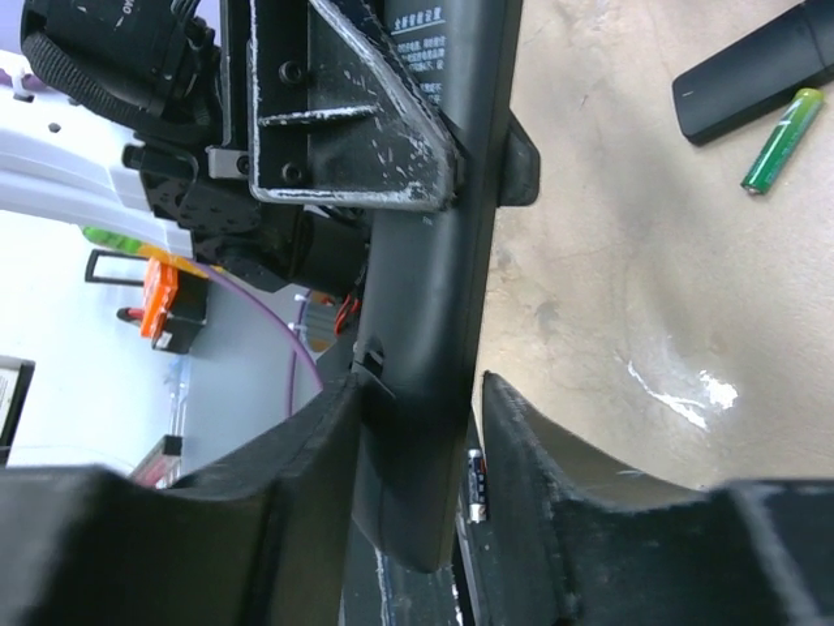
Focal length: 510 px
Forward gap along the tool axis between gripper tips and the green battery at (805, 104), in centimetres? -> Approximately 11.5 cm.
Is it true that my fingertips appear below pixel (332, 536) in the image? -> No.
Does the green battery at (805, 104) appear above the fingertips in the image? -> Yes.
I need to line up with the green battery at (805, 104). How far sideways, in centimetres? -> Should be 15.3 cm right.
